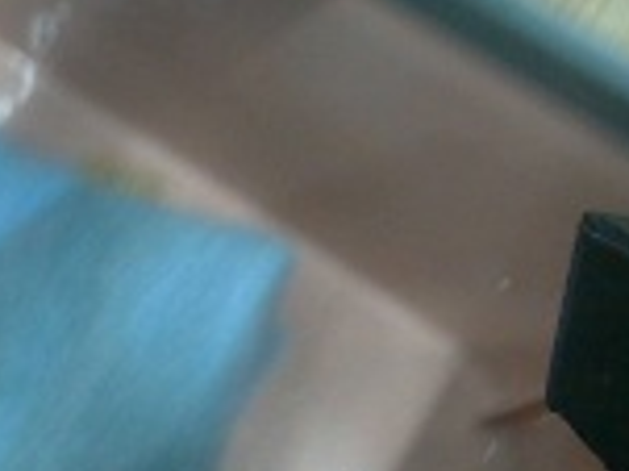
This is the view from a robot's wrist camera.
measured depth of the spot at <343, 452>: 0.19 m.
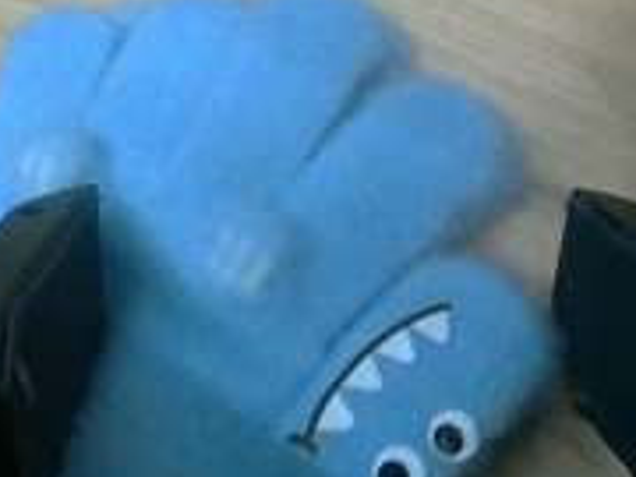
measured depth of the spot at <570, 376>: 0.10 m.
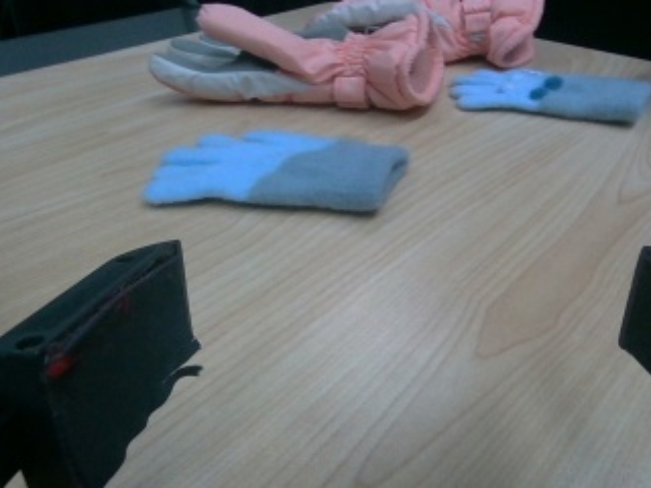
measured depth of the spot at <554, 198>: 0.22 m.
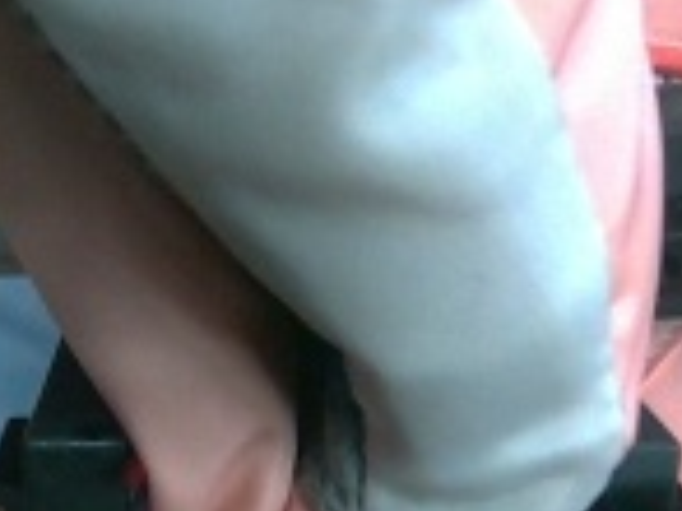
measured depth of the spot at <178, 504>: 0.08 m.
